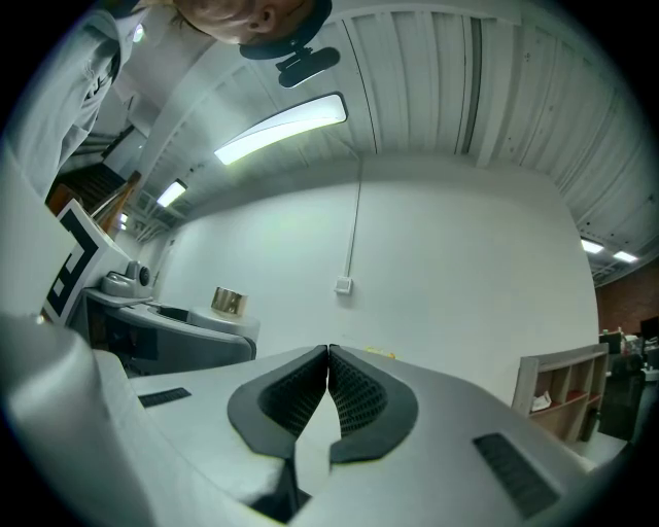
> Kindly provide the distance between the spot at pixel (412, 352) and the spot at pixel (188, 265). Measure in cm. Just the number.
222.4
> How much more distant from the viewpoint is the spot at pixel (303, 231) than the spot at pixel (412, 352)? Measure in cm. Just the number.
44.9
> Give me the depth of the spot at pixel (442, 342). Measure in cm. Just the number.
54.4
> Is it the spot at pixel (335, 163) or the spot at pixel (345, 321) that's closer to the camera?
spot at pixel (345, 321)
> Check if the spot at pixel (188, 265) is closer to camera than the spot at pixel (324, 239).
no
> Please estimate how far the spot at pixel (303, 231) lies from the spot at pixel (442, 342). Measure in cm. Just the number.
98.9
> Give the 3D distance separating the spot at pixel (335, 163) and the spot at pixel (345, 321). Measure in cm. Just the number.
124.9
